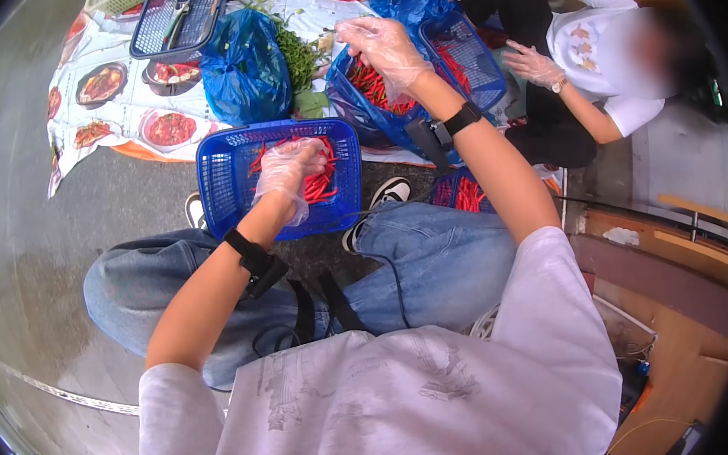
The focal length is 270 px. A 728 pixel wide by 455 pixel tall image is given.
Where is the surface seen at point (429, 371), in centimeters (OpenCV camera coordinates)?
(7.2, 15.3, 24.8)

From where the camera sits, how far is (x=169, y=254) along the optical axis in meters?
0.283

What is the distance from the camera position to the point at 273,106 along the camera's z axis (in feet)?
1.901

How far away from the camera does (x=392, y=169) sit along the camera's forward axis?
0.818 m

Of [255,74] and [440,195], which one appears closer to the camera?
[255,74]

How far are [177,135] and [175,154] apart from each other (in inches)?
2.10

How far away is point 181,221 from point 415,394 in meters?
0.722

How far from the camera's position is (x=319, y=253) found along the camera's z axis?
789 mm

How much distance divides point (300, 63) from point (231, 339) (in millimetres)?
694

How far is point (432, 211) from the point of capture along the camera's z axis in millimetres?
600

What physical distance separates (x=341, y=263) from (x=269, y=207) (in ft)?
1.620

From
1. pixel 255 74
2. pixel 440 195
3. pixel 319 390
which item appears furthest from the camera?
pixel 440 195

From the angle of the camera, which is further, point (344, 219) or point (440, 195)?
point (440, 195)

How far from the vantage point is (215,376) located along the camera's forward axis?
31.0cm

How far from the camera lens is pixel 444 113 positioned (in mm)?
295

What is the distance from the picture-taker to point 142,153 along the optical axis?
53.5cm

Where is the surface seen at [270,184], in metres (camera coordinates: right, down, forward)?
(-0.133, -0.061, 0.361)

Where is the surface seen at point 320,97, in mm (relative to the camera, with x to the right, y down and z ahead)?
(-120, -371, 688)

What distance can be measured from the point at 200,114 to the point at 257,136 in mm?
230

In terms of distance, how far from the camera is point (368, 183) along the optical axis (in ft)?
2.600

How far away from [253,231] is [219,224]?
266 millimetres

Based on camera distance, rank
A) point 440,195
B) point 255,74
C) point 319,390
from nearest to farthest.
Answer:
1. point 319,390
2. point 255,74
3. point 440,195

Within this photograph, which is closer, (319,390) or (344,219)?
(319,390)
